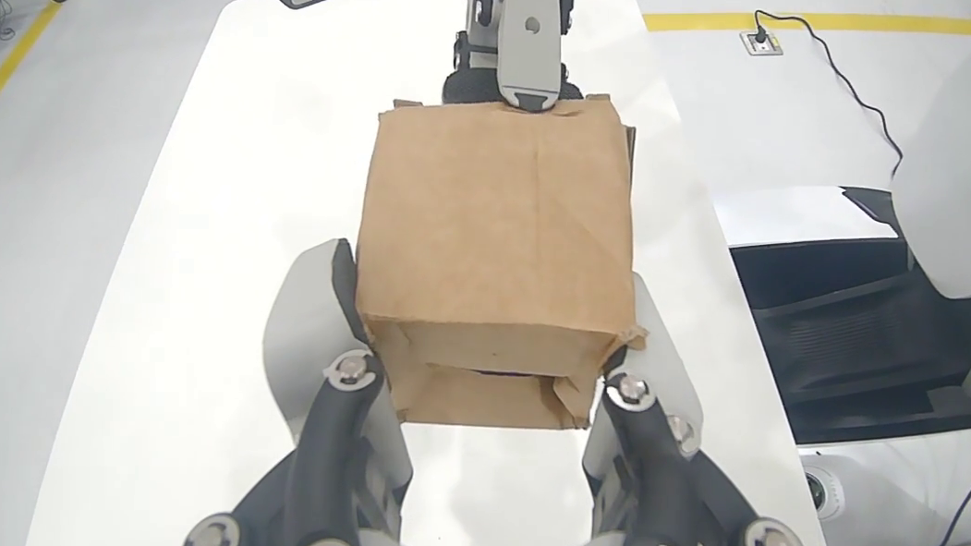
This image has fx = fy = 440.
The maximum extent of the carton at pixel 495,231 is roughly 9.9 cm.
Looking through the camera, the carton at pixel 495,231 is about 11.0 cm away.
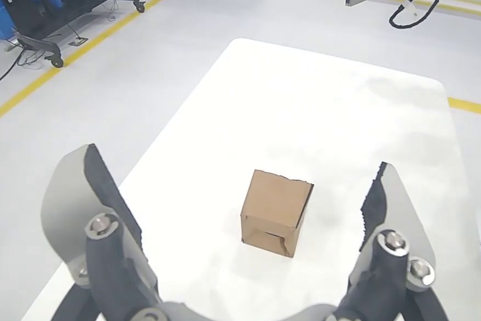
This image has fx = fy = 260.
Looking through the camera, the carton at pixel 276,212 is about 32.9 cm away.
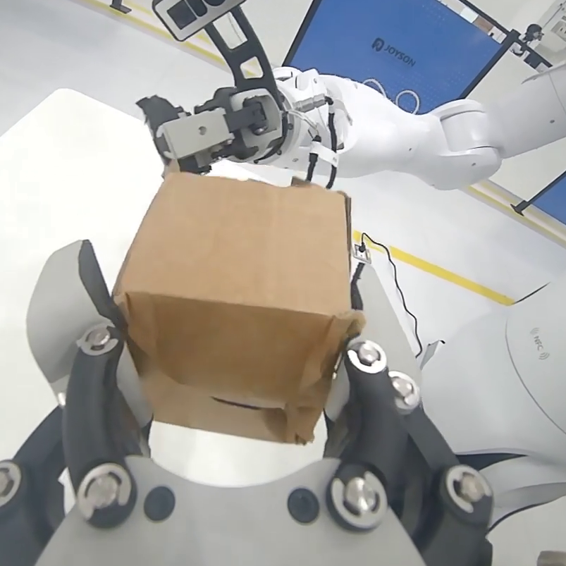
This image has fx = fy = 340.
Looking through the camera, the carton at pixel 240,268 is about 10.0 cm away.
